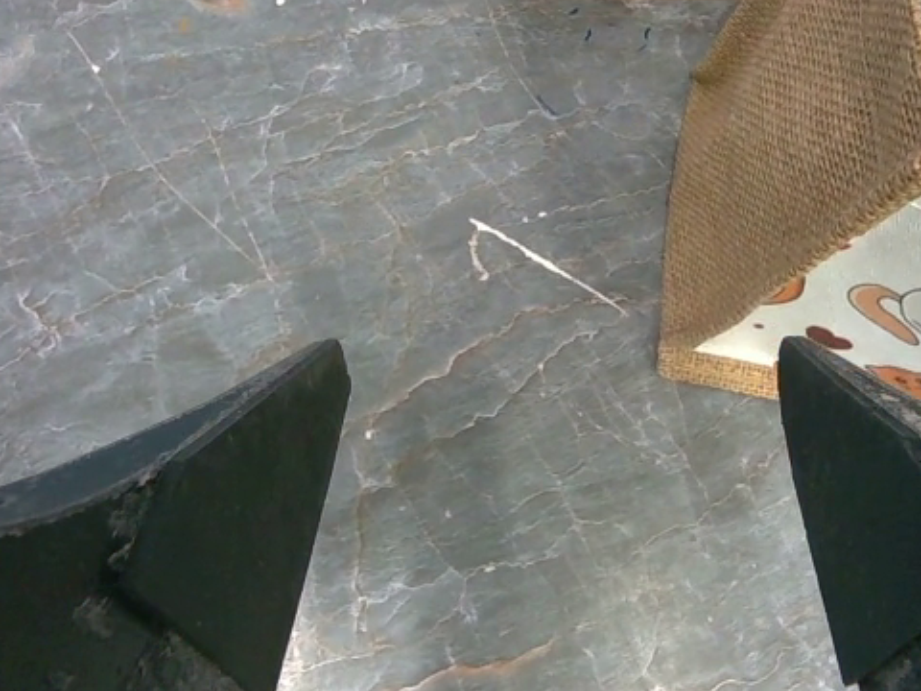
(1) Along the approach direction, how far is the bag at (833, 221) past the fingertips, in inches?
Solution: Approx. 1.6 inches.
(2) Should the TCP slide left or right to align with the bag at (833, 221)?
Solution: Pretty sure it's right.
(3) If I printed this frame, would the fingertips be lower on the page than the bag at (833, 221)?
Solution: Yes.
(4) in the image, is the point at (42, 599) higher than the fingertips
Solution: No.
